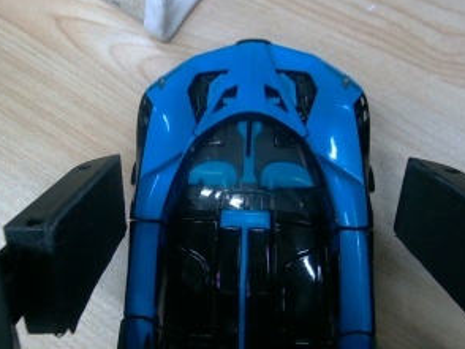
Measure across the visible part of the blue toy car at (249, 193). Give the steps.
Actual size ≈ 6.0 cm
Endpoints: (136, 193), (367, 193)
Size in the image = 367 − 136 = 231 px
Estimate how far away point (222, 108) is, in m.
0.10
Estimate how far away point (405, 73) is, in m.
0.12
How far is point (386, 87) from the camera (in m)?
0.12
